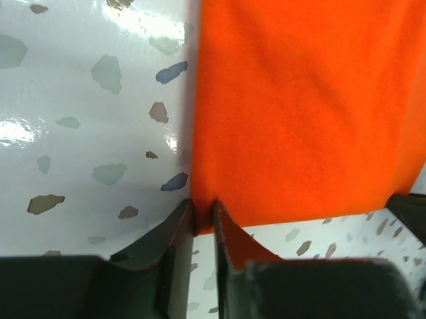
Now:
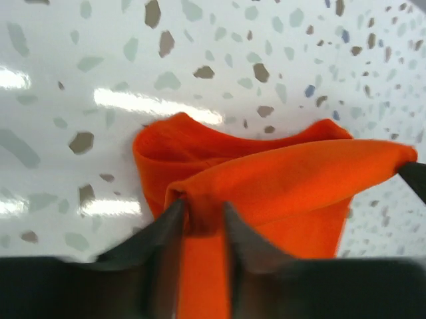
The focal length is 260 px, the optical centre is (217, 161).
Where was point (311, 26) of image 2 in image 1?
out of view
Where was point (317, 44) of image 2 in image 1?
out of view
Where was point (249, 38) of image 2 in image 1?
out of view
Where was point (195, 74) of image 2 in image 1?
out of view
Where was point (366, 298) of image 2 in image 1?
on the gripper
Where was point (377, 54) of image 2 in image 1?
out of view
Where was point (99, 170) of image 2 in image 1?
out of view
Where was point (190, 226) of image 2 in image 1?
moved
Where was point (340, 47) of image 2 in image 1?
out of view
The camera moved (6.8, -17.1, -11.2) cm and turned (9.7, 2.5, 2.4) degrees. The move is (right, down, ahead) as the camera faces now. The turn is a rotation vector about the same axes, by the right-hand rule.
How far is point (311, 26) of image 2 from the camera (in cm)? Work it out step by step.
Same point in image 1: out of view, so can't triangulate
Estimated depth ≈ 27.2 cm
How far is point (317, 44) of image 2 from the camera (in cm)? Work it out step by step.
Same point in image 1: out of view, so can't triangulate
Estimated depth ≈ 28.2 cm
